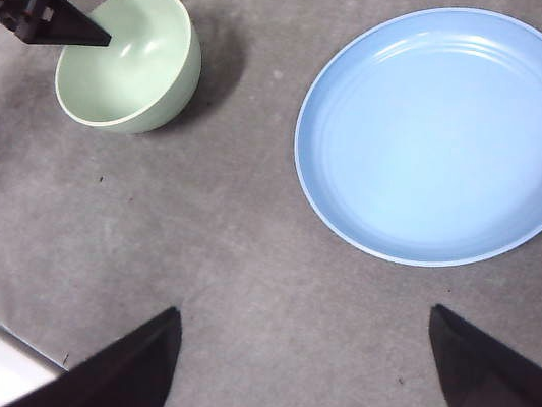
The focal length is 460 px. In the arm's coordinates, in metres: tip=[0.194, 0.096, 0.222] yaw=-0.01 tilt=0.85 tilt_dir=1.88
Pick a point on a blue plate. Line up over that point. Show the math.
Blue plate: pixel (444, 136)
Going straight down, the gripper lands at: (407, 378)
Offset right in the picture ~ 0.042 m
Offset up in the picture ~ 0.166 m
Picture right, in the arm's axes = (cos(yaw), sin(yaw)) = (cos(-0.01), sin(-0.01)) = (1.000, -0.010)
Picture up, in the arm's axes = (-sin(yaw), cos(yaw)) = (0.010, 1.000)
Move = offset right * picture right + offset up * picture up = 0.042 * (1.000, -0.010) + 0.166 * (0.010, 1.000) = (0.044, 0.166) m
New position = tip + move = (0.194, 0.096) + (0.044, 0.166) = (0.238, 0.262) m
Distance to move = sqrt(0.044**2 + 0.166**2) = 0.172 m
Lined up already (within 0.02 m)? 0.172 >= 0.02, so no
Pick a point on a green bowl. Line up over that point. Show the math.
Green bowl: pixel (128, 85)
Going straight down, the gripper lands at: (407, 378)
Offset right in the picture ~ -0.232 m
Offset up in the picture ~ 0.258 m
Picture right, in the arm's axes = (cos(yaw), sin(yaw)) = (cos(-0.01), sin(-0.01)) = (1.000, -0.010)
Picture up, in the arm's axes = (-sin(yaw), cos(yaw)) = (0.010, 1.000)
Move = offset right * picture right + offset up * picture up = -0.232 * (1.000, -0.010) + 0.258 * (0.010, 1.000) = (-0.229, 0.260) m
New position = tip + move = (0.194, 0.096) + (-0.229, 0.260) = (-0.035, 0.356) m
Distance to move = sqrt((-0.229)**2 + 0.260**2) = 0.346 m
Lined up already (within 0.02 m)? 0.346 >= 0.02, so no
